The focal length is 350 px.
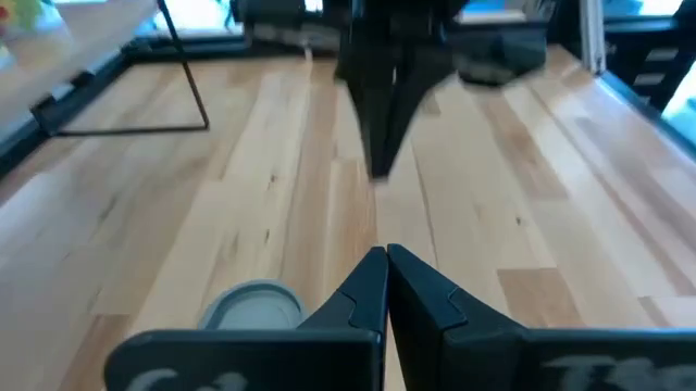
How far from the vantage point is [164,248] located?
0.981ft

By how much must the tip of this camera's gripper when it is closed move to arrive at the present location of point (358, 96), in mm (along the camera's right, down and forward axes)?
(-6, -85, 114)

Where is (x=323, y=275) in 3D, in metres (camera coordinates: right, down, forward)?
(-0.021, 0.059, 0.272)

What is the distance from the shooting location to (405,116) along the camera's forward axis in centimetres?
21.8

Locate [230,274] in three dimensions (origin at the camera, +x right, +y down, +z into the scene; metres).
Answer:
(-0.096, 0.059, 0.277)

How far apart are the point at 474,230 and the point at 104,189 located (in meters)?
0.36

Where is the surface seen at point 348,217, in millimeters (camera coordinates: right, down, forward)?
(-2, 17, 316)

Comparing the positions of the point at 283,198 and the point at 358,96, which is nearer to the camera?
the point at 358,96

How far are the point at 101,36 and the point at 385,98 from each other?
8.83 inches

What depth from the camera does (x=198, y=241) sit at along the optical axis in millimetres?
303

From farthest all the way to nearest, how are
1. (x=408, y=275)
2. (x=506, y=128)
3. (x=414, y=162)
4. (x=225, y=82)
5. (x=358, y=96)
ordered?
(x=225, y=82) > (x=506, y=128) > (x=414, y=162) > (x=358, y=96) > (x=408, y=275)

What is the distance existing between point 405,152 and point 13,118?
0.31m

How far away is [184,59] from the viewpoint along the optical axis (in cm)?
38.3

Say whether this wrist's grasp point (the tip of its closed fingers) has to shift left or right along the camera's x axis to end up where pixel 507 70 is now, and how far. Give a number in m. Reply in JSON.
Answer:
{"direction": "right", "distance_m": 0.089}

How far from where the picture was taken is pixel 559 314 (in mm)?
241

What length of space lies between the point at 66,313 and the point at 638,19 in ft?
2.84

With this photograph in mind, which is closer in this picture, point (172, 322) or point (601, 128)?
point (172, 322)

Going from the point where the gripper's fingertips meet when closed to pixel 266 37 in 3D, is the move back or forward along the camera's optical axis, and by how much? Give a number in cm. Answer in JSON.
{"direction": "forward", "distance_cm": 8.9}

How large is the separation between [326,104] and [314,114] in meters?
0.03

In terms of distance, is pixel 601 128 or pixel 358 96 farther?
pixel 601 128

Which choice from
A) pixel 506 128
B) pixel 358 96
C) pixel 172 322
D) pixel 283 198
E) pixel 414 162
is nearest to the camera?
pixel 358 96

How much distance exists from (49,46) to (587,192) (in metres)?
0.46

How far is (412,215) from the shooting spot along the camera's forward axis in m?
0.32

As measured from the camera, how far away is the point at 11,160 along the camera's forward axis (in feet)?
1.30

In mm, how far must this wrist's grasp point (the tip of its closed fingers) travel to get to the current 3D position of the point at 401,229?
196

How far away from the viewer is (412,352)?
7.6 centimetres

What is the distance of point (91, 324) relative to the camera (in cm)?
24.9
